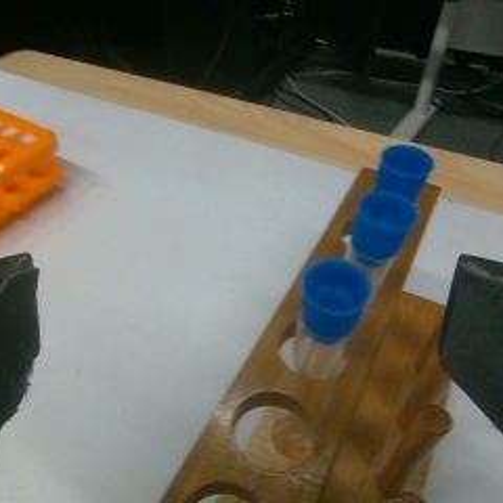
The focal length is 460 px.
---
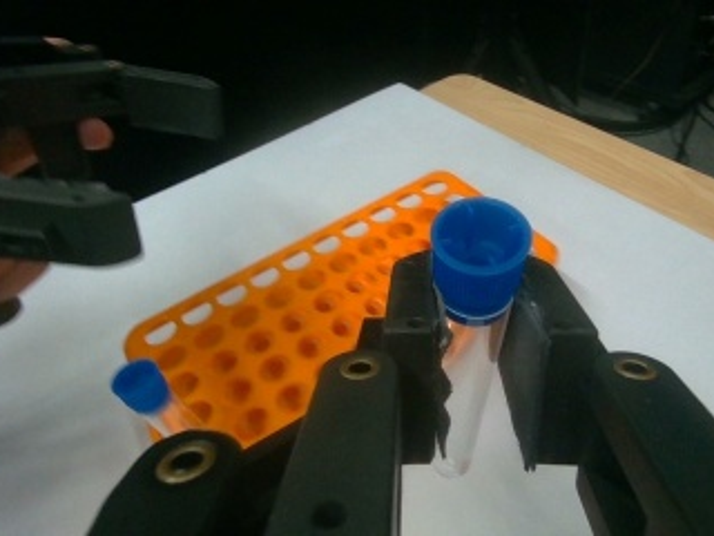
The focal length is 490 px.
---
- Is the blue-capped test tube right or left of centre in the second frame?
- Left
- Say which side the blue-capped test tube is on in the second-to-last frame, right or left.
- Right
